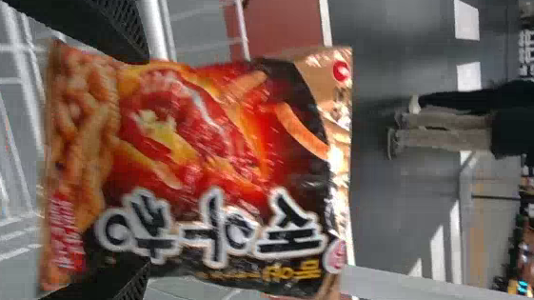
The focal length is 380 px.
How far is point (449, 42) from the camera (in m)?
4.443
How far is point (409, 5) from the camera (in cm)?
349.7
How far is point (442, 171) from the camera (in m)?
4.319
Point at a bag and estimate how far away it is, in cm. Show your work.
Position in the image: (219, 161)
Edge pixels: (46, 166), (349, 175)
Apparent size = √((349 - 46)² + (175 - 166)²) = 303 px
True size ≈ 18.5 cm
Distance from the camera = focal length · true size / apparent size = 380 · 18.5 / 303 = 23.2 cm
